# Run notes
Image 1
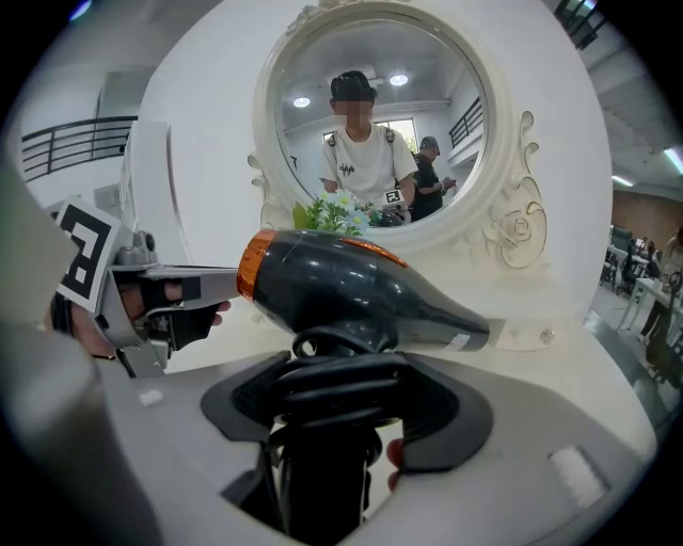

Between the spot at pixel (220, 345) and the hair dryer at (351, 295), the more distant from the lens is the spot at pixel (220, 345).
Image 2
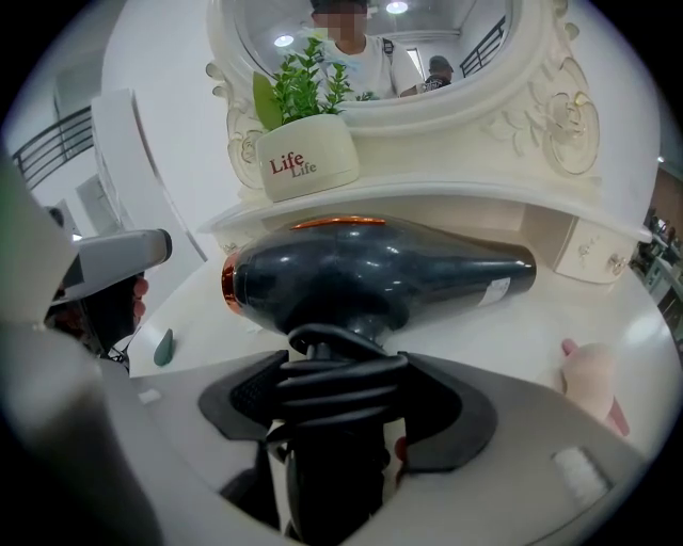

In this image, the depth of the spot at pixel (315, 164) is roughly 14.4 cm.
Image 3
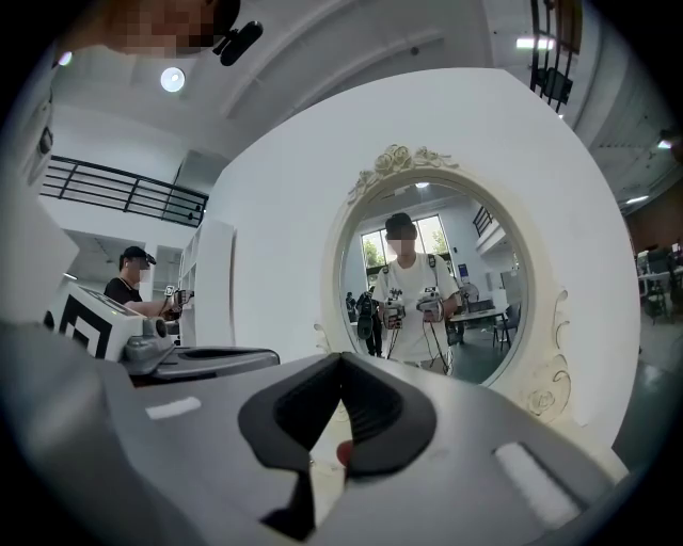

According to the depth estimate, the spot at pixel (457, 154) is 29.4 cm from the camera.
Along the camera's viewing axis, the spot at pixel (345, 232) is 44.4 cm out.
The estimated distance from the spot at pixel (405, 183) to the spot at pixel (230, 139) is 459.2 cm.
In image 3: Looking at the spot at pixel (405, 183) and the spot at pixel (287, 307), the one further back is the spot at pixel (287, 307).
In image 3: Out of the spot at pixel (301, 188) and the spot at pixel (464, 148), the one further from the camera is the spot at pixel (301, 188).
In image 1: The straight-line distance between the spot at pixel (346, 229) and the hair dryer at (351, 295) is 15.6 cm.
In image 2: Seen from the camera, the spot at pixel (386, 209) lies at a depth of 14.9 cm.
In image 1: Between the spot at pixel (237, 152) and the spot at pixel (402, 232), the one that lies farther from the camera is the spot at pixel (237, 152).
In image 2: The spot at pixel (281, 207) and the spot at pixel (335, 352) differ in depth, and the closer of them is the spot at pixel (335, 352).
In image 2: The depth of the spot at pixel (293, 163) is 14.4 cm.
